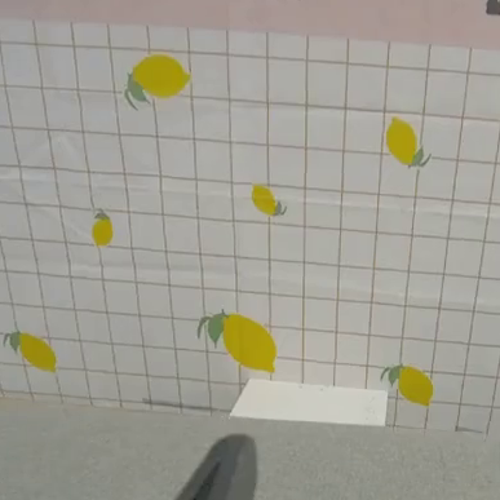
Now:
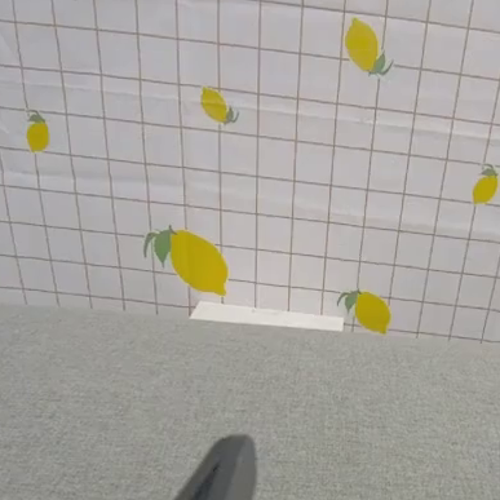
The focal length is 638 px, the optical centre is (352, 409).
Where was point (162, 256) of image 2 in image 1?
[214, 337]
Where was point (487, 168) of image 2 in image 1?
out of view
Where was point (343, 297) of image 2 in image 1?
[386, 372]
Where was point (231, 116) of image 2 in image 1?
[280, 209]
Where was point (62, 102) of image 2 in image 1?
[125, 201]
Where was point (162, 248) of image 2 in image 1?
[215, 330]
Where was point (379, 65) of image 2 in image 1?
[417, 158]
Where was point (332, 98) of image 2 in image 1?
[374, 189]
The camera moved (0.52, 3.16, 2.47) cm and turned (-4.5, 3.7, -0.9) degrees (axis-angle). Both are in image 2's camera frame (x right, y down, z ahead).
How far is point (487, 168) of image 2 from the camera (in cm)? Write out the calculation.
Match in image 1: out of view, so can't triangulate
Estimated depth: about 81.7 cm
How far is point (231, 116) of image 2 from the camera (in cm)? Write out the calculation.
Match in image 1: (280, 209)
Lens distortion: small
Corrected for the turn = (280, 209) rotated by (4.5, -3.7, 0.9) degrees = (239, 149)
Shift in y = 149 - 116 = 33 px
Pixels from centre = 149 - 409 = -260 px
Depth = (focal length * move down - pixels from centre * move ahead) / shift = (638 * 3.16 - (-260) * 2.47) / 33 = (2016.08 - (-642.2)) / 33 = 2658.28 / 33 = 80.6 cm
